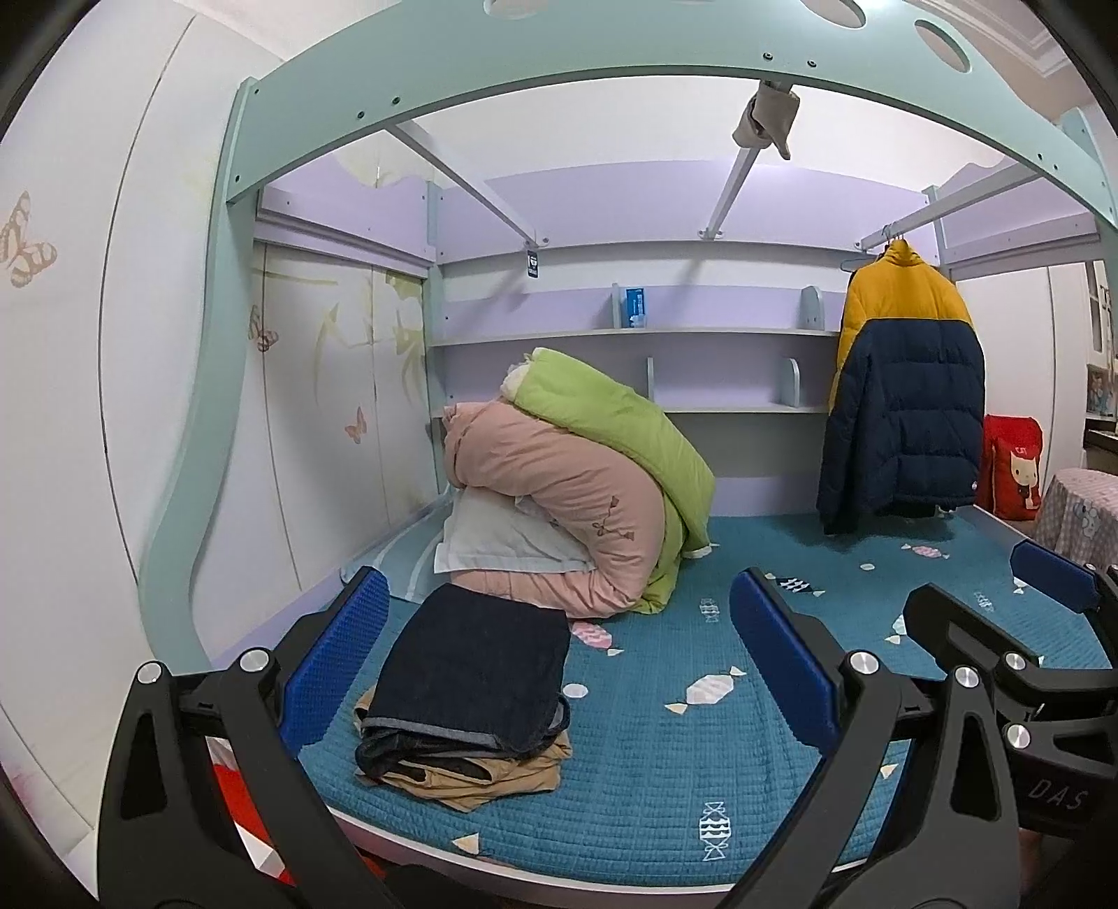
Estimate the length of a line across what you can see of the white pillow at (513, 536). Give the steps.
Physical size ≈ 15.9 cm
Edge pixels: (513, 498), (513, 571)
Apparent size = 571 − 498 = 73 px
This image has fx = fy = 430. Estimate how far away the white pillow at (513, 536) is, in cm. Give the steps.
Depth = focal length × physical size ÷ apparent size = 430 × 15.9 ÷ 73 = 93.7 cm
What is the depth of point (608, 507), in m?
0.836
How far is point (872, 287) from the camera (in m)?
0.842
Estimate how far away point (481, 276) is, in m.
1.377
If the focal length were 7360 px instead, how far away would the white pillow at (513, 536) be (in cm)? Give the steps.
Depth = focal length × physical size ÷ apparent size = 7360 × 15.9 ÷ 73 = 1603.1 cm
